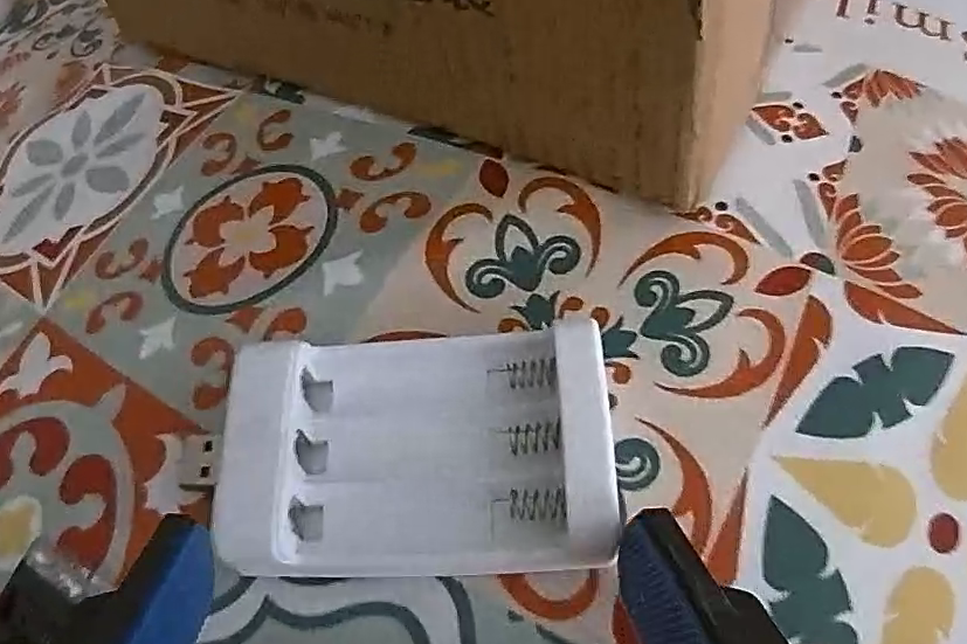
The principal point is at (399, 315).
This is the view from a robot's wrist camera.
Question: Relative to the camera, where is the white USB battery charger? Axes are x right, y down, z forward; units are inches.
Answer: (0.0, 0.9, 5.4)

